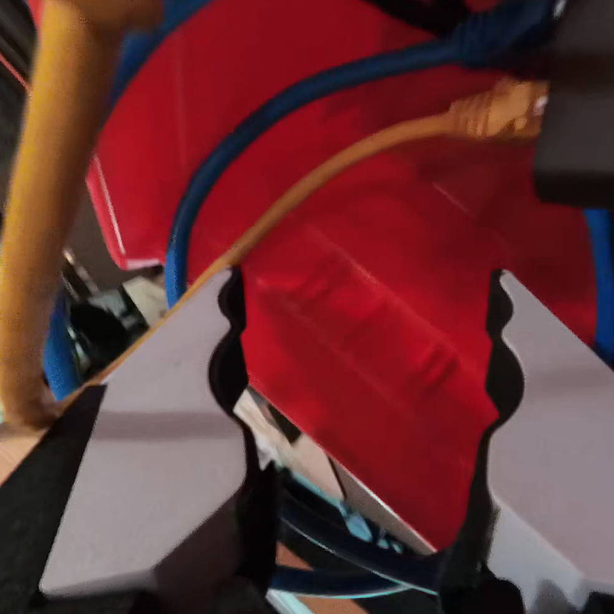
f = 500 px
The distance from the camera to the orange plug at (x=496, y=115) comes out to 99mm.
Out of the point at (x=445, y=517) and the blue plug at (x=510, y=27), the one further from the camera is the point at (x=445, y=517).
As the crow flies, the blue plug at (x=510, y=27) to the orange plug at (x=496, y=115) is 15mm.
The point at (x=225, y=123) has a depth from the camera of 145mm.
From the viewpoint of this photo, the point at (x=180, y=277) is 144mm away.
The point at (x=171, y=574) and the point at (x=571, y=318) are 161mm apart.
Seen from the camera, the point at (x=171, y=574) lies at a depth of 65mm.
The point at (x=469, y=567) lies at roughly 83mm from the camera.
